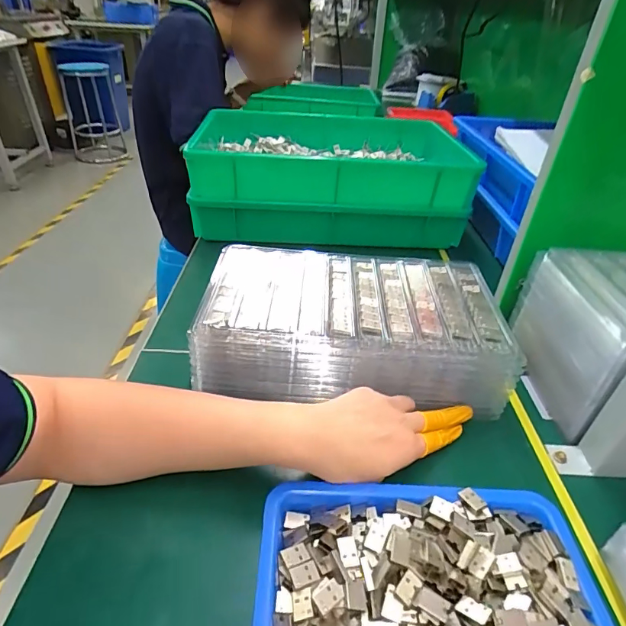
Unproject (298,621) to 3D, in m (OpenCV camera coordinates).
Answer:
(-0.008, 0.181, 0.253)

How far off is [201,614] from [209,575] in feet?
0.074

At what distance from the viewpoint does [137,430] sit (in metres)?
0.319

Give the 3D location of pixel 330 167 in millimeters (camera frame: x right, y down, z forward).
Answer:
(24, -204, 604)

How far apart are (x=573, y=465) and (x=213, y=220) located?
0.575m

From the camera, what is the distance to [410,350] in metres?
0.388

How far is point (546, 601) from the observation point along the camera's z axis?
0.851 feet

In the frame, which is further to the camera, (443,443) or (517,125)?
(517,125)

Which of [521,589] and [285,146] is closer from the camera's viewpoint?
[521,589]

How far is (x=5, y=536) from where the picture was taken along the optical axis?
1.022 m

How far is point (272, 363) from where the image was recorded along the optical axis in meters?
0.391

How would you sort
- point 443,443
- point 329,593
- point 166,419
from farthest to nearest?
point 443,443 > point 166,419 > point 329,593

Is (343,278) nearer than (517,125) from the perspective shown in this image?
Yes

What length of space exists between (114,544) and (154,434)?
0.262ft

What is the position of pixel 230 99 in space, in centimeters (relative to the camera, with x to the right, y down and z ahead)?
(-23.4, -60.9, 123.0)

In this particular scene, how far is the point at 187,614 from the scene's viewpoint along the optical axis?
27.7 centimetres

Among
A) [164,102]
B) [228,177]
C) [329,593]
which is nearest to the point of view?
[329,593]

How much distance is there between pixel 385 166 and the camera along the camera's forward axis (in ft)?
1.959

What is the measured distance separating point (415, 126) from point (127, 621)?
0.809 metres

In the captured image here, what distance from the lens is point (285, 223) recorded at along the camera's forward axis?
69.0 cm

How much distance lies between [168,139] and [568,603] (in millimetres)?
1134

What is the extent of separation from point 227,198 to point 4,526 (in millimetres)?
989

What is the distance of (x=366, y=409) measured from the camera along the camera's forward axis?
0.343m
